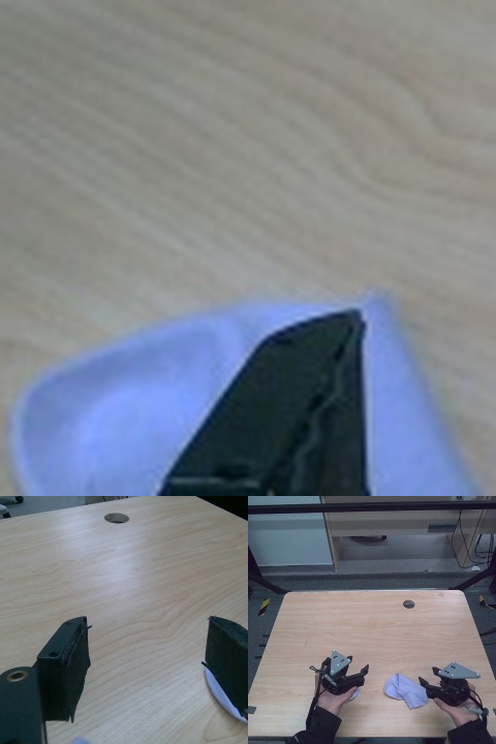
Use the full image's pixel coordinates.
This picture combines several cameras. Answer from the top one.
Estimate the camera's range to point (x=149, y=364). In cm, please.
22.1
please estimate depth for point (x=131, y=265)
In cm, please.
25.0
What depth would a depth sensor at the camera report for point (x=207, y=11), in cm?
31.9
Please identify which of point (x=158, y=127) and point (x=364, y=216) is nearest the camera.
point (x=364, y=216)
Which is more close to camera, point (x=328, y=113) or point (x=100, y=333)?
point (x=100, y=333)
